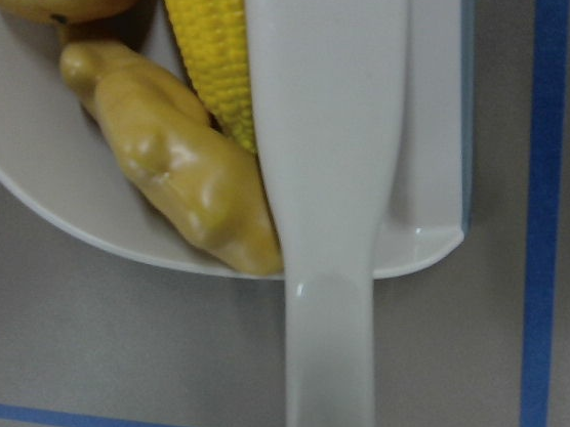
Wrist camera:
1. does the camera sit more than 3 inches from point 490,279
yes
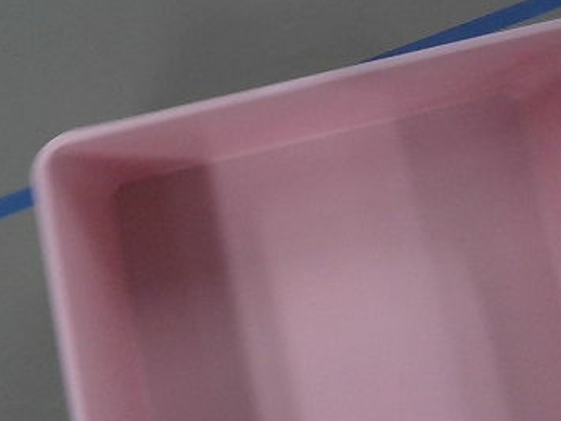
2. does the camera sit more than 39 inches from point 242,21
no
